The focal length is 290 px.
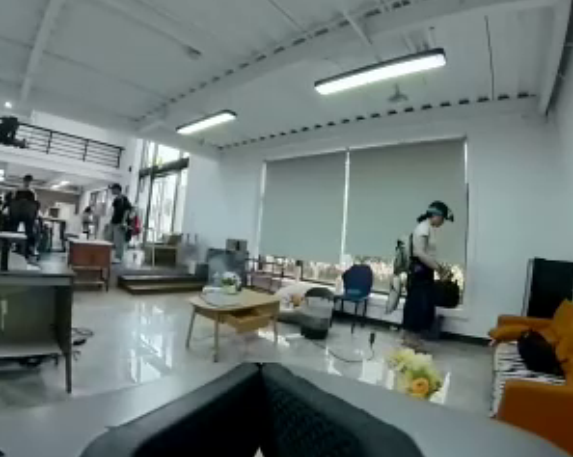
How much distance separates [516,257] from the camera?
2909 millimetres

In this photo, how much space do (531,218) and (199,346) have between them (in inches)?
148.76

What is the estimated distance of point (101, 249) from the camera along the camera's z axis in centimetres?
396.4

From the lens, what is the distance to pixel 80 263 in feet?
12.28

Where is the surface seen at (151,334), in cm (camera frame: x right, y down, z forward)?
(-133.2, 106.9, 265.3)

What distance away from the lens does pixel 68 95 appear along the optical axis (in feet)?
11.04

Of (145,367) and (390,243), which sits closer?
(145,367)

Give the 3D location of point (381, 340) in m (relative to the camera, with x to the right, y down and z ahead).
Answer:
(1.079, 1.267, 3.163)

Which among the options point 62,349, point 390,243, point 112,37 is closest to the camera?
point 62,349

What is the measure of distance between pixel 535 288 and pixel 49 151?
26.050 ft

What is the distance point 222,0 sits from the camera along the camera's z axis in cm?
191.1

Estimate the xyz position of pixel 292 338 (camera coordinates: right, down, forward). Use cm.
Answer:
(7.1, 119.3, 307.7)

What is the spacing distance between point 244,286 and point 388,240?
263.9cm

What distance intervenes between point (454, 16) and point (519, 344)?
2.26 meters

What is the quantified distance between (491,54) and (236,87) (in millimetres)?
2565

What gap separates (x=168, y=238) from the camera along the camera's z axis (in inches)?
230.92

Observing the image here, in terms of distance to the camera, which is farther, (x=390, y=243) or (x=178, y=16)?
(x=390, y=243)

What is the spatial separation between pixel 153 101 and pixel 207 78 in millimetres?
1146

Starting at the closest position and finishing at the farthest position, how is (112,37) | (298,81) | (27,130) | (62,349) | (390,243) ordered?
(62,349)
(112,37)
(298,81)
(390,243)
(27,130)

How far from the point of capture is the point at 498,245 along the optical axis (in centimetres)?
304.8

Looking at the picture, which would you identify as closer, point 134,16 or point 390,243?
point 134,16

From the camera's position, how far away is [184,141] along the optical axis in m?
5.20

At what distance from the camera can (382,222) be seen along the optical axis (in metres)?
4.05
